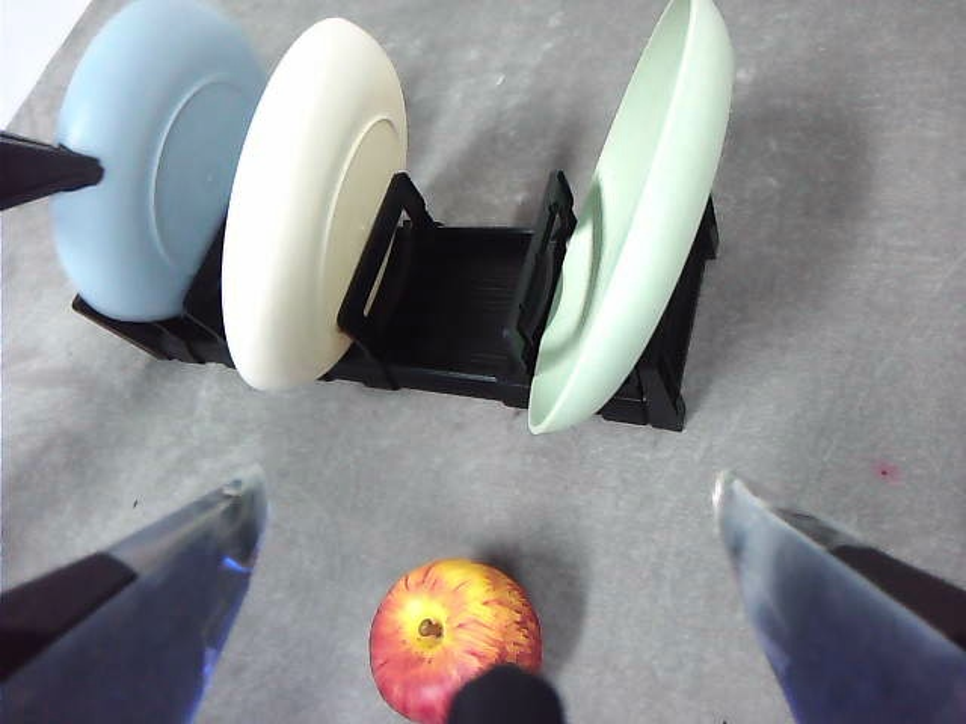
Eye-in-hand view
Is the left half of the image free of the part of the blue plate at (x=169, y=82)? no
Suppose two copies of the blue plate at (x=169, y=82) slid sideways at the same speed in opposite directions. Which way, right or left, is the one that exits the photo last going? right
